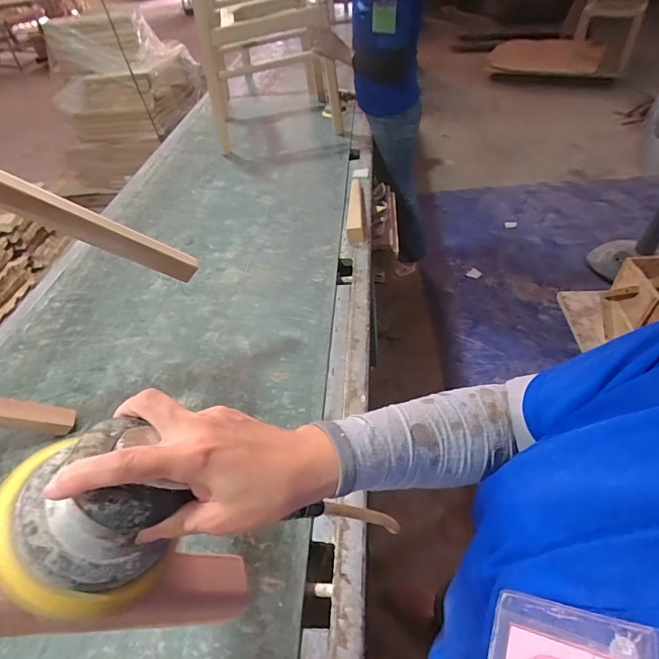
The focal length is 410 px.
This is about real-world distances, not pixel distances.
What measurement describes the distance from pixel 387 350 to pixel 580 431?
154.6 centimetres

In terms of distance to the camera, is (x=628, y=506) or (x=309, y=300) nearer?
(x=628, y=506)

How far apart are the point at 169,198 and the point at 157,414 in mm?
1436

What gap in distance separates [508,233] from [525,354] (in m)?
1.079

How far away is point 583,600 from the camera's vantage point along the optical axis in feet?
0.630

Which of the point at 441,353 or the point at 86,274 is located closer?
the point at 86,274

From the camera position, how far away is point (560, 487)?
0.224m

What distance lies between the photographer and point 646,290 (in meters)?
0.750

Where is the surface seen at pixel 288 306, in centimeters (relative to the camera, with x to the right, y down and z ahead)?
(-10.0, -5.5, 100.5)

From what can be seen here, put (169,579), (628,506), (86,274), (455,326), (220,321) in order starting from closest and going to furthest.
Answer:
(628,506)
(169,579)
(220,321)
(86,274)
(455,326)

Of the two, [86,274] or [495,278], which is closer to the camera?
[86,274]

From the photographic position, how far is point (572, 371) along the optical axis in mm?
308

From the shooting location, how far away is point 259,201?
1.437m

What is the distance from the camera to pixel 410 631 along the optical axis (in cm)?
109.6

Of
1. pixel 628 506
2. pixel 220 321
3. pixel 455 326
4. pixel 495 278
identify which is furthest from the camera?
pixel 495 278

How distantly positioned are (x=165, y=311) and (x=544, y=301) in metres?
1.809

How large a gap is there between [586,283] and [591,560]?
2328 mm

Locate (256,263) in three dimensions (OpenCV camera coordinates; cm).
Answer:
(-20.3, -18.2, 114.4)

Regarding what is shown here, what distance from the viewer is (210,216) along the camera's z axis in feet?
4.519

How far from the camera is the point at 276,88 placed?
8.217 feet

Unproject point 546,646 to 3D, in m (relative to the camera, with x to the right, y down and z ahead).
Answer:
(0.095, 0.139, 0.182)

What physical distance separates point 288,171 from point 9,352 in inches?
41.59

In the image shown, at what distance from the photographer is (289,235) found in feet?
4.054
